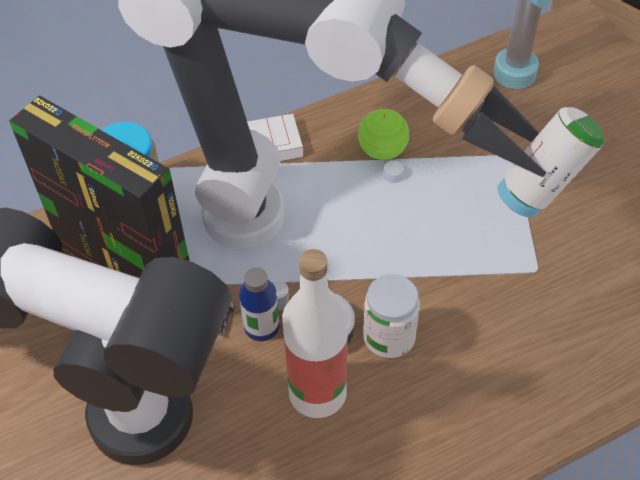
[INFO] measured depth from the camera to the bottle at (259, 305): 1.2 m
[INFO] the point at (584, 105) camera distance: 1.6 m
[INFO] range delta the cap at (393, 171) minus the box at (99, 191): 0.3 m
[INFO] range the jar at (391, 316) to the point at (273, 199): 0.3 m
